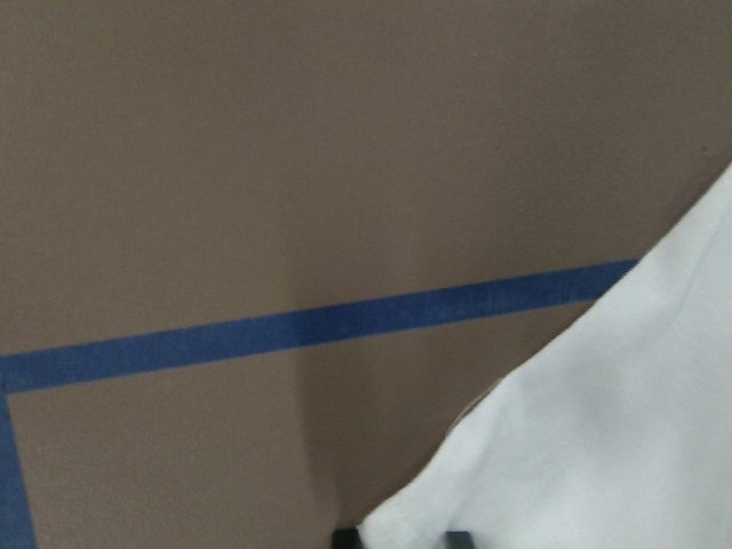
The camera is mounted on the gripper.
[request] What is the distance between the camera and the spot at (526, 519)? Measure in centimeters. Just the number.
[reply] 15.4
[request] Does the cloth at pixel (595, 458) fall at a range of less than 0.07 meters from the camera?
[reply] no
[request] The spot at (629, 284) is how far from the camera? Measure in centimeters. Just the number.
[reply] 15.4
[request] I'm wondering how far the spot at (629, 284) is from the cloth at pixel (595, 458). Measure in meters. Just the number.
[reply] 0.052
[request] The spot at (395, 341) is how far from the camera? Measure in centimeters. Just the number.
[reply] 14.7
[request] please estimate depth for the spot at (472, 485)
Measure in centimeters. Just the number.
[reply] 15.1
